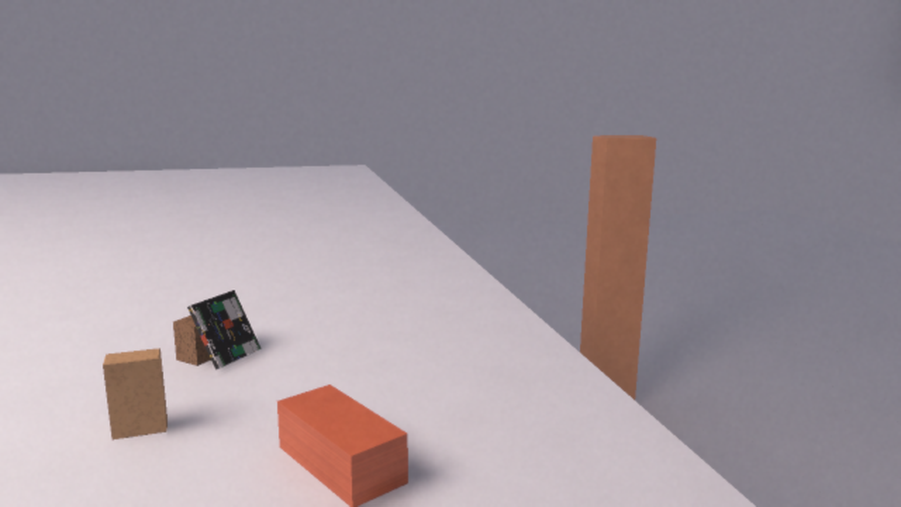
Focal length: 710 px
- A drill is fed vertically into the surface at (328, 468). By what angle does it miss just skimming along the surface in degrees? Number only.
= 0
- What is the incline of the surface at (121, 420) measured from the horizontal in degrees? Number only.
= 90
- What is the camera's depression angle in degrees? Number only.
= 15
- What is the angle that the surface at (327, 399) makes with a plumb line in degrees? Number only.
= 90
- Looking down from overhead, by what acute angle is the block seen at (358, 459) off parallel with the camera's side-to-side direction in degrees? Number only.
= 49
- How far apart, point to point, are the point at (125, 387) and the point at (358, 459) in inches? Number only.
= 9
